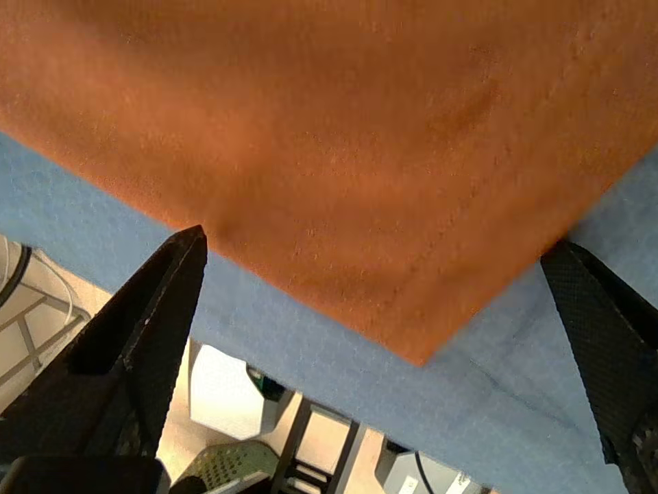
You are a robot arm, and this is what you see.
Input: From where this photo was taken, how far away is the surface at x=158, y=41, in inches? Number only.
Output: 4.3
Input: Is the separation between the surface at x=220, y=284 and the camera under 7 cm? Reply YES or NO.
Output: NO
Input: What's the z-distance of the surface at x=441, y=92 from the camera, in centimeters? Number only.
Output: 9.5
